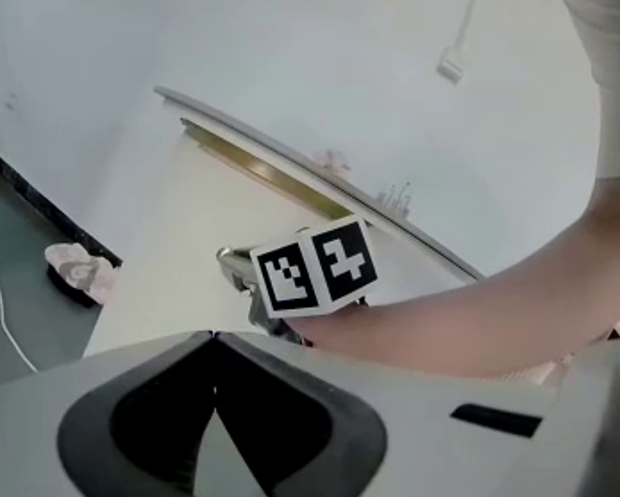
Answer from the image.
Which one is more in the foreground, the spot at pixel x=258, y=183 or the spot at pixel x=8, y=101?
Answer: spot at pixel x=258, y=183
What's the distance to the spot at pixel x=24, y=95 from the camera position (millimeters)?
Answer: 677
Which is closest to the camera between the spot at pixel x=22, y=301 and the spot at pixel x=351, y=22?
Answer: spot at pixel x=22, y=301
